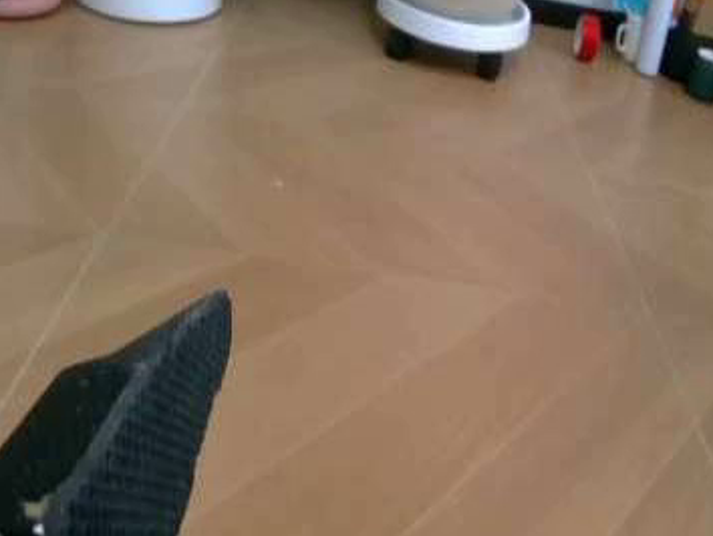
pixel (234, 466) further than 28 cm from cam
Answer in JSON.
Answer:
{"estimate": true}
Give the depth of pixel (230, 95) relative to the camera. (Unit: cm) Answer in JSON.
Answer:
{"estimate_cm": 133.7}
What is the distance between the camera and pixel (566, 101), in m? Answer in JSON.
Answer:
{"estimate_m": 1.512}
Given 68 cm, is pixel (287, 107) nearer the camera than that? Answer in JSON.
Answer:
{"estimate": false}
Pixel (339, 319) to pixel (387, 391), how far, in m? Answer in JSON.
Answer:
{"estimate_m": 0.122}
